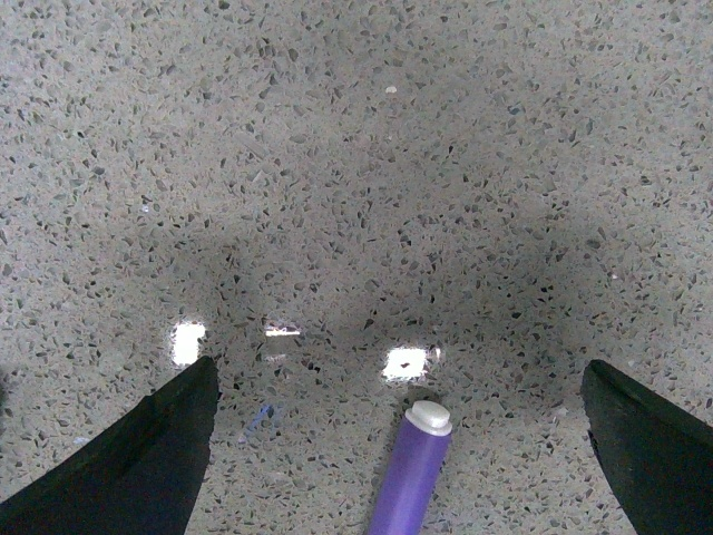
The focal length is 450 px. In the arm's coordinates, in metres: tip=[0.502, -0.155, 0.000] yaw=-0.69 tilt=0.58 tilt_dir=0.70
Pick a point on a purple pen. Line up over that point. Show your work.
Purple pen: at (425, 431)
Where the gripper would land: (370, 349)
Error right in the image ≈ 0.015 m
Error up in the image ≈ -0.023 m
Image right, in the arm's axes = (cos(yaw), sin(yaw)) = (cos(-0.69), sin(-0.69)) = (0.771, -0.637)
Image up, in the arm's axes = (-sin(yaw), cos(yaw)) = (0.637, 0.771)
Move = error right × image right + error up × image up = 0.015 × (0.771, -0.637) + (-0.023) × (0.637, 0.771) = (-0.003, -0.027) m
Target = tip + move = (0.502, -0.155) + (-0.003, -0.027) = (0.499, -0.182) m
Distance to move = √((-0.003)² + (-0.027)²) = 0.027 m
Lined up already (within 0.02 m)? 0.027 ≥ 0.02, so no
